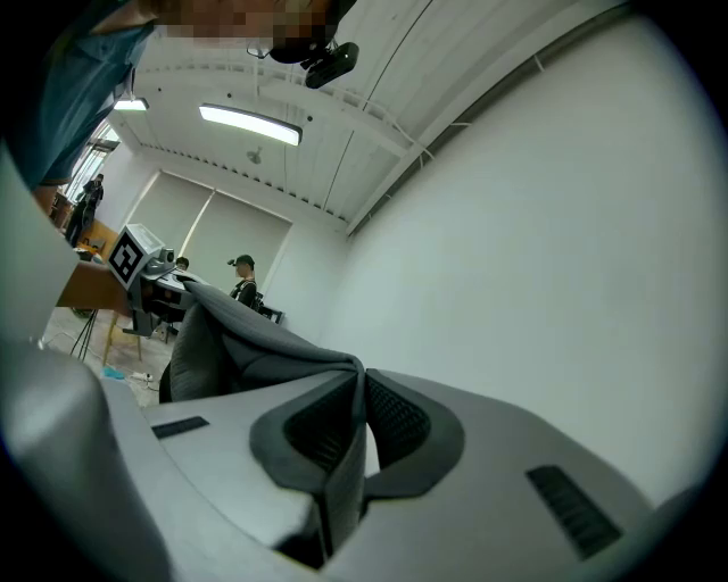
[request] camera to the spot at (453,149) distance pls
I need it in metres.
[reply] 0.863 metres
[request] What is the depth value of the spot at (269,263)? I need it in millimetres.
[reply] 2484 millimetres
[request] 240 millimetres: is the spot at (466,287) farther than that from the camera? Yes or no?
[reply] yes
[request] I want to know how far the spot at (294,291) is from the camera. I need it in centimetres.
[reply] 246.9 centimetres
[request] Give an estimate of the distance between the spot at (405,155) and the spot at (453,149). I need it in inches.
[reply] 16.5 inches
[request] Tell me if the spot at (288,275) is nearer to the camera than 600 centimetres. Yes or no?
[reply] yes
